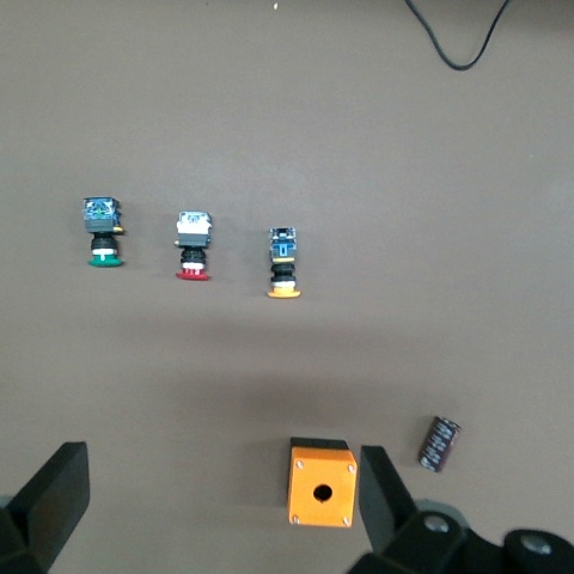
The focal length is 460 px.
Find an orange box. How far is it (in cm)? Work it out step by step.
Position in the image: (323, 465)
Edge pixels: (320, 525), (324, 440)
Size in the image = sqrt((324 - 320)^2 + (525 - 440)^2) = 85 px
True size: about 9.5 cm
Distance = focal length * true size / size in the image = 460 * 9.5 / 85 = 51.4 cm
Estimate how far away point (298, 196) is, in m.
0.557
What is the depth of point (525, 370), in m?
0.576
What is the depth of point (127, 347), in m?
0.574
